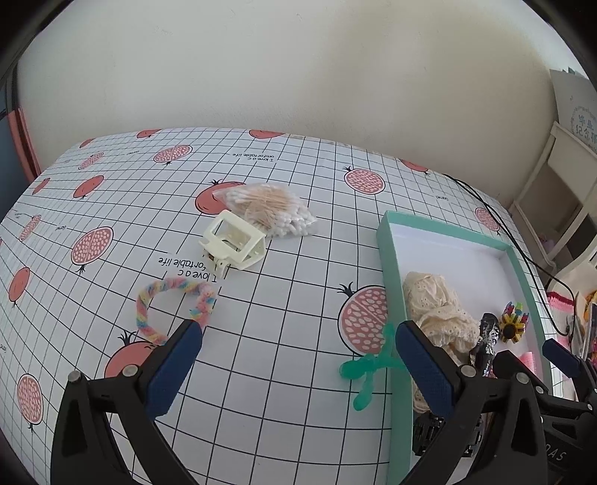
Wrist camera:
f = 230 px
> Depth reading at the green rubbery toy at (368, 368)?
14.1 centimeters.
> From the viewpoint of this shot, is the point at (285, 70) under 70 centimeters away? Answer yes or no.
Yes.
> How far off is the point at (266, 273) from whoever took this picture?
20.1 centimeters.
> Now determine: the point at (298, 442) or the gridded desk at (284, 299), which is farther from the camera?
The gridded desk at (284, 299).
